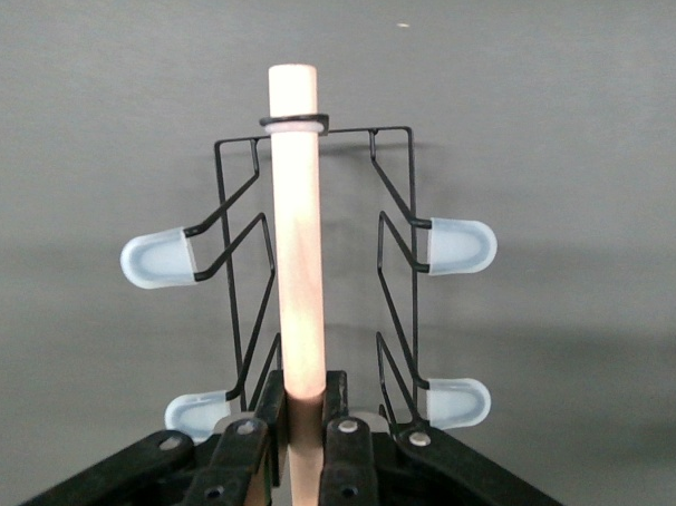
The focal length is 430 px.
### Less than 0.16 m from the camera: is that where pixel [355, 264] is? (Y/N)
N

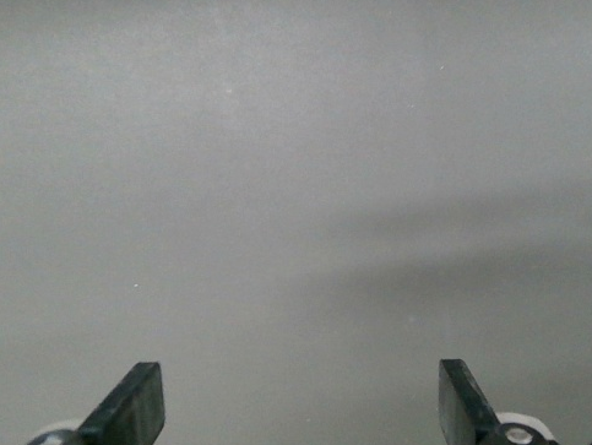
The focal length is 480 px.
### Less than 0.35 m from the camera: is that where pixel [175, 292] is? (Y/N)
N

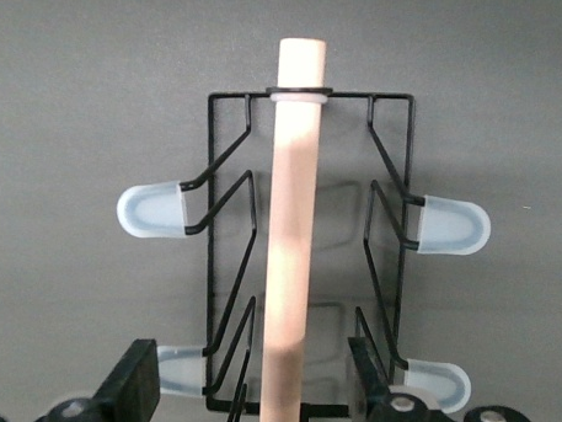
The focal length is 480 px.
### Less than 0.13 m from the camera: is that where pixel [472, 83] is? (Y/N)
N

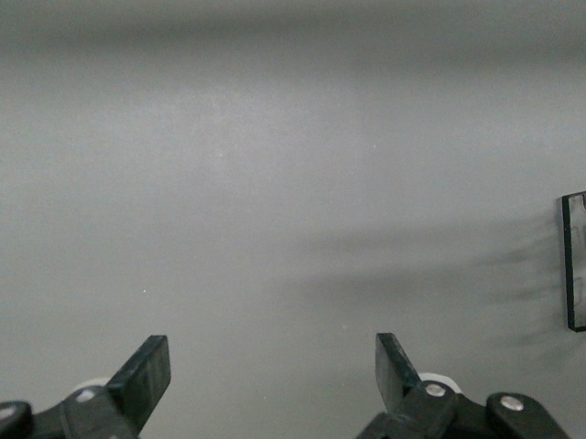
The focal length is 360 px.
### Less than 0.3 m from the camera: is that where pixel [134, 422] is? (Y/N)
Y

